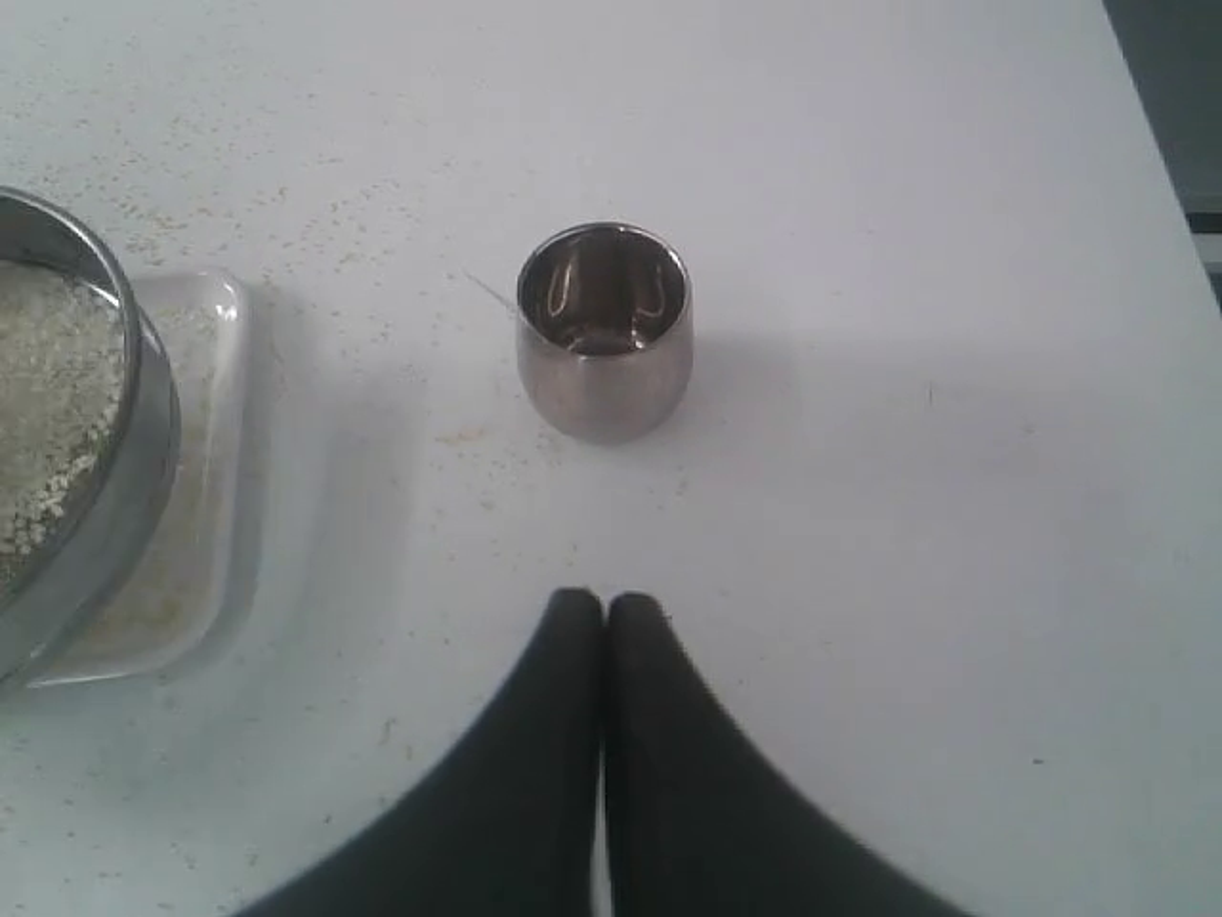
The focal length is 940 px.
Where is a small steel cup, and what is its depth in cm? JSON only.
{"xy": [604, 287], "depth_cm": 40.3}
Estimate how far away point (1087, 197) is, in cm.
48.1
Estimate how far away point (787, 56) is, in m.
0.544
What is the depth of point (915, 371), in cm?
43.0
